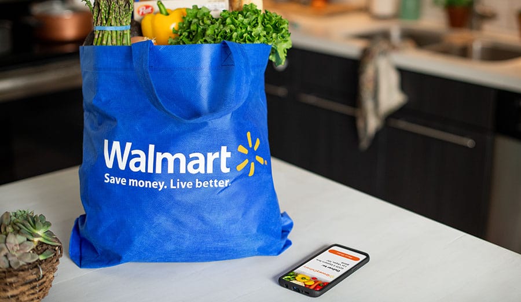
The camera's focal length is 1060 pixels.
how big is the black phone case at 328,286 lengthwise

0.16 meters

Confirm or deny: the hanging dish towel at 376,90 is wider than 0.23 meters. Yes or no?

no

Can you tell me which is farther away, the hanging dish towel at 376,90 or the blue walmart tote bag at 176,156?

the hanging dish towel

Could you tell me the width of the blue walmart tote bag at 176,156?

0.39 meters

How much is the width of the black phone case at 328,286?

0.07 meters

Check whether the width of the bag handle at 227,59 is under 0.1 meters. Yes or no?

no

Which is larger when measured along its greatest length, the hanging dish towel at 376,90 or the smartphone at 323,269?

the hanging dish towel

